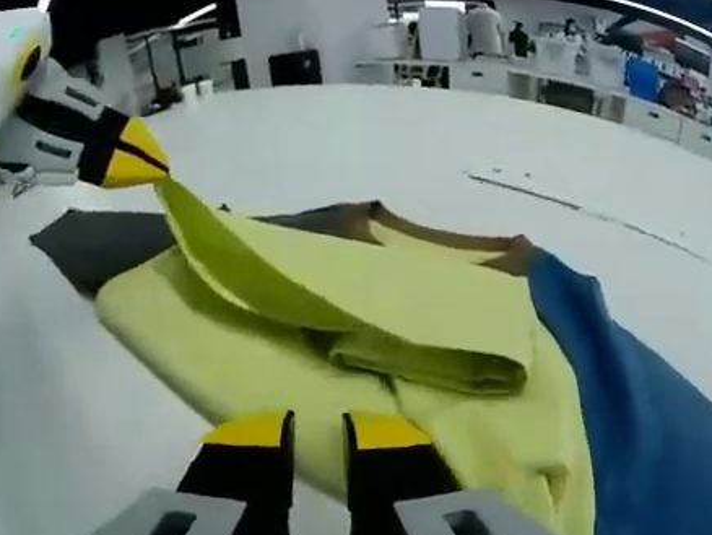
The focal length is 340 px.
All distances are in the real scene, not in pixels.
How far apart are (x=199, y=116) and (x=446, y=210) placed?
85.4cm

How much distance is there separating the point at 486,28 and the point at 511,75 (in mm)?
1902

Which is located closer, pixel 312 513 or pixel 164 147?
pixel 312 513

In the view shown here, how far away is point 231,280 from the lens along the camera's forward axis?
0.20 m

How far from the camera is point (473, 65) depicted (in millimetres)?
1831

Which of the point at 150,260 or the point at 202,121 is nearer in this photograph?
the point at 150,260

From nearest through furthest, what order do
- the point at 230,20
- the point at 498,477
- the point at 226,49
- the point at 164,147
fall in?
the point at 498,477 < the point at 164,147 < the point at 230,20 < the point at 226,49

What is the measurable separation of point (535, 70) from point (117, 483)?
7.885 ft

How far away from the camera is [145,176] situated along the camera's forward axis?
0.20 m

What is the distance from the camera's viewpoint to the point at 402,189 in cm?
32.8

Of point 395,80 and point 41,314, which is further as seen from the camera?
point 395,80

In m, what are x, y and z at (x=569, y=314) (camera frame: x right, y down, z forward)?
(0.126, 0.028, 0.172)

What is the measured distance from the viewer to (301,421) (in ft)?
0.45

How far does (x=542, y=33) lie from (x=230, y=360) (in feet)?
22.56

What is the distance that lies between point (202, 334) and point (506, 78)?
2247 millimetres

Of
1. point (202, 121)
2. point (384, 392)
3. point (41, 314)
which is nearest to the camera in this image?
point (384, 392)

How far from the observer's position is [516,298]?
179 mm

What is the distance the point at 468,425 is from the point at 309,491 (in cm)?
6.7

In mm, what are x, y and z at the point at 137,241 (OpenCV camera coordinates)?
(-207, -24, 280)

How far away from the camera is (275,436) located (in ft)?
0.30

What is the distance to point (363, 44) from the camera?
8.417 ft

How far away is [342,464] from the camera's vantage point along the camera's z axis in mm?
119

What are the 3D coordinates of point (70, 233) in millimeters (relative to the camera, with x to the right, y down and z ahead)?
(-350, -41, 317)
